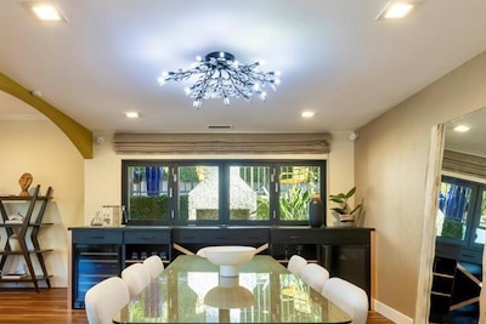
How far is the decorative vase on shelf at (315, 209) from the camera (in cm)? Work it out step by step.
Opposite edges: (316, 196), (316, 227)
Actual span ≈ 39.8 cm
Apparent span = 227 - 196 = 31 px
Focal length ≈ 380 px
Depth = focal length × actual span / apparent span = 380 × 39.8 / 31 = 487.9 cm
